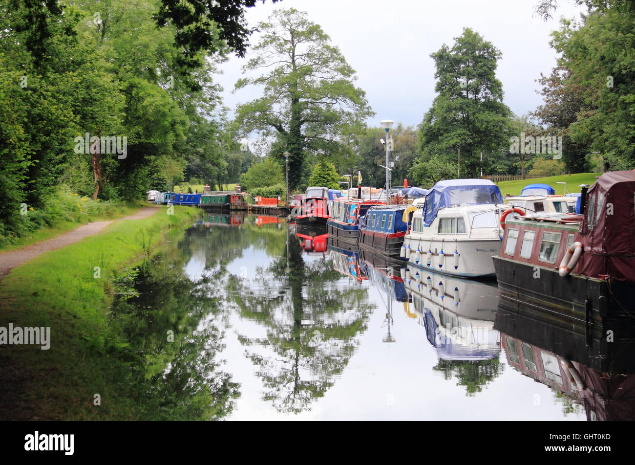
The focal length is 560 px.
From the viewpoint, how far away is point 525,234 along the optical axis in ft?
45.2

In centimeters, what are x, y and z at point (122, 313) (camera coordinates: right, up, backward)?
(-467, -193, -1334)

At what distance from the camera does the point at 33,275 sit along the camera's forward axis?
42.1 ft

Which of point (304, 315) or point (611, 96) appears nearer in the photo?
point (304, 315)

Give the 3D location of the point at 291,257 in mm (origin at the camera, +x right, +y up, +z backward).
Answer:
(-1245, -1187, -26562)

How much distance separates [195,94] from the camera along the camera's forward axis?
1855 inches

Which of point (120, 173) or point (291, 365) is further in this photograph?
point (120, 173)

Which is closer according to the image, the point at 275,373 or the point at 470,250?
the point at 275,373

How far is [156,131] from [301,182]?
40.7 meters

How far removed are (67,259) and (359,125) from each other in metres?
42.2

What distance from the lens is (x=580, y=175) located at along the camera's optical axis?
166 feet

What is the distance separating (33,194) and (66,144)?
89.8 inches

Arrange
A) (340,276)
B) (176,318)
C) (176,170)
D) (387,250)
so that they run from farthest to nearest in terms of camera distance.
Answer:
(176,170) > (387,250) > (340,276) > (176,318)

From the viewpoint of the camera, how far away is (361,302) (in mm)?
15539

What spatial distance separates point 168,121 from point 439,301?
2792 cm

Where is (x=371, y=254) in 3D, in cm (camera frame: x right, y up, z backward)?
(272, -108, -2809)

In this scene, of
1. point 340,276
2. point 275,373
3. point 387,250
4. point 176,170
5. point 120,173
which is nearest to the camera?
point 275,373

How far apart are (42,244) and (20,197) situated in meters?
1.70

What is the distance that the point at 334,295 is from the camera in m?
16.8

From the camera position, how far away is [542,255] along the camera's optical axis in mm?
12828

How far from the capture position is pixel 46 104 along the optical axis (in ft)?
57.7

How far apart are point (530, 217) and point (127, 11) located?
32094 mm

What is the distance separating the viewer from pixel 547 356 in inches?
385
